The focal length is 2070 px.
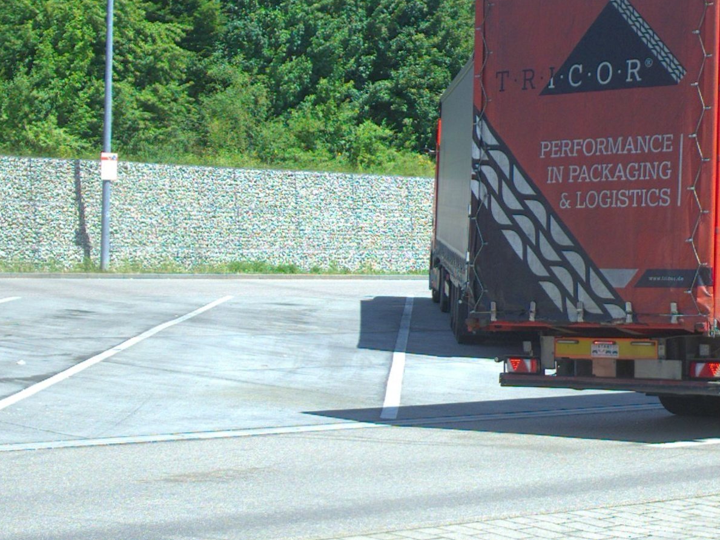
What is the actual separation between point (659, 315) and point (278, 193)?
3657 centimetres

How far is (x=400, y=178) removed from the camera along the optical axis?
55.5 m

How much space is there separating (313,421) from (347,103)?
1532 inches

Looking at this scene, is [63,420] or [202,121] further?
[202,121]

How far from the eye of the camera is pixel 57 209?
47.9m

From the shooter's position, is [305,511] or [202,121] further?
[202,121]

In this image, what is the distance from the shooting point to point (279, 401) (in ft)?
66.3

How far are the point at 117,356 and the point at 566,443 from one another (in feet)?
29.9

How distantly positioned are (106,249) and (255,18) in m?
10.7

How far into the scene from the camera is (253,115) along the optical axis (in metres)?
55.2

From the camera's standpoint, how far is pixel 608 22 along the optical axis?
1673cm

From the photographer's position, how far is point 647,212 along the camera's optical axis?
16409mm

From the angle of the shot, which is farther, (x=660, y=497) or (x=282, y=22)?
(x=282, y=22)

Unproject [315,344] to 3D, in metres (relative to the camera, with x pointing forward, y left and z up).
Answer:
(27.88, 0.59, -0.99)

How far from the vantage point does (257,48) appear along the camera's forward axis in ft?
185

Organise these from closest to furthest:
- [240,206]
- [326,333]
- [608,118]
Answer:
[608,118] → [326,333] → [240,206]

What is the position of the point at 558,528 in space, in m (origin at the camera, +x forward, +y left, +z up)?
(10.37, -0.99, -1.29)

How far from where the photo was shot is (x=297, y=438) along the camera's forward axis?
17.0m

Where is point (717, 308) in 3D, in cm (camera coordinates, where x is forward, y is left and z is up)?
(1609, -278, -30)

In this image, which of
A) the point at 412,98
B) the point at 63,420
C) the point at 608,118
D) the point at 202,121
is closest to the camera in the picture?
the point at 608,118

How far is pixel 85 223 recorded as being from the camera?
159 feet

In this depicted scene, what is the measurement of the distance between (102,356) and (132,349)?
1.10 meters

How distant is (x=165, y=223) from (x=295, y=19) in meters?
9.48
